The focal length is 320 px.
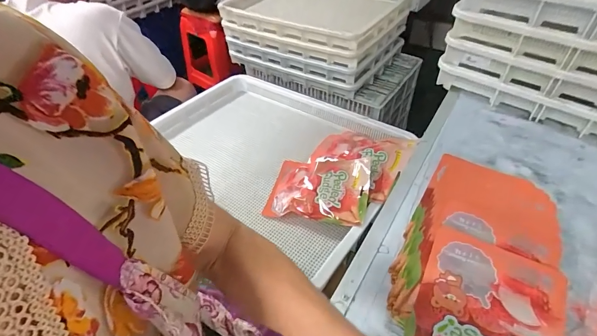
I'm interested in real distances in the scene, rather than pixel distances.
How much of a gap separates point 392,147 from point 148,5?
177.7 cm

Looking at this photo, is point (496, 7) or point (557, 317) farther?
point (496, 7)

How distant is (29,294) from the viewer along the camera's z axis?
0.157m

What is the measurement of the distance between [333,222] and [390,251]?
0.479 ft

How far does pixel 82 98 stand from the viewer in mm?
188

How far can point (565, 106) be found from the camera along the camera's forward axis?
665 mm

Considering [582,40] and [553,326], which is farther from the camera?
[582,40]

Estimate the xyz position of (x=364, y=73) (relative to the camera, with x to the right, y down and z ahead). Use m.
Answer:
(0.252, -0.363, 1.237)

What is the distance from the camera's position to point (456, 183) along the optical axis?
1.882 feet

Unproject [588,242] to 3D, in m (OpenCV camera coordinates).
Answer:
(0.445, 0.114, 0.494)

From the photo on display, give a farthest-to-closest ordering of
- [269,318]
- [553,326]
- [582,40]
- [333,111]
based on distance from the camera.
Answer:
[333,111], [582,40], [553,326], [269,318]

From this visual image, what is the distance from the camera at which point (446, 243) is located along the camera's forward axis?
1.481 feet

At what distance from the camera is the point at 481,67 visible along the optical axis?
73.2 cm

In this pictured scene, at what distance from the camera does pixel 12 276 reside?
15.1 centimetres

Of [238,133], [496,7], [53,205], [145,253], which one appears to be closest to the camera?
[53,205]

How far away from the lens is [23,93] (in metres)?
0.176

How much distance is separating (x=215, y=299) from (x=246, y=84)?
28.55 inches

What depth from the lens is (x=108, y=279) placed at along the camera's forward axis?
205mm

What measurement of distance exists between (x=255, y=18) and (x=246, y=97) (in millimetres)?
367

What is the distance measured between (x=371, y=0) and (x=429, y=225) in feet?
4.161

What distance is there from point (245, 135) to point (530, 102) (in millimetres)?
742

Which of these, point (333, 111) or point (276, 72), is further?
point (276, 72)

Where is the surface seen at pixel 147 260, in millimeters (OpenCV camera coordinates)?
(-112, 69, 240)
